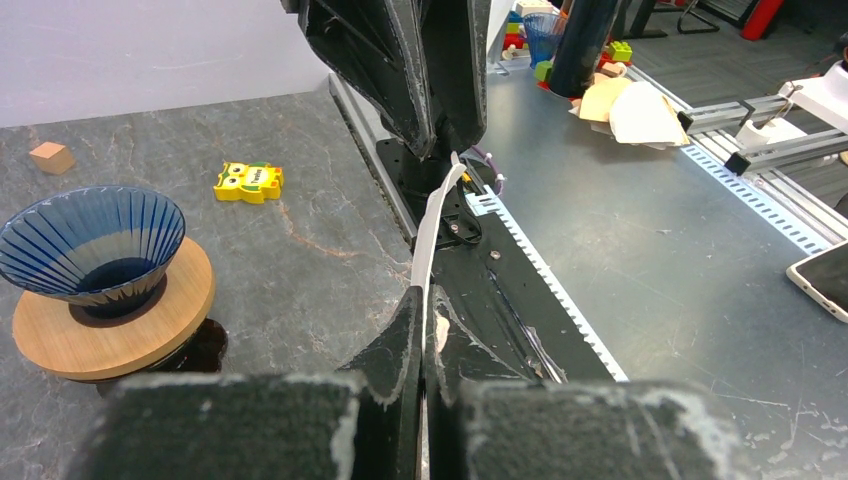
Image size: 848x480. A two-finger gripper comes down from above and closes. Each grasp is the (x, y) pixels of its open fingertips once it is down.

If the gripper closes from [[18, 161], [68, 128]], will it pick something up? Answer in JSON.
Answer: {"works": false, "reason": "misses"}

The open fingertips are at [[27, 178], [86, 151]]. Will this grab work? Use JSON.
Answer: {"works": true}

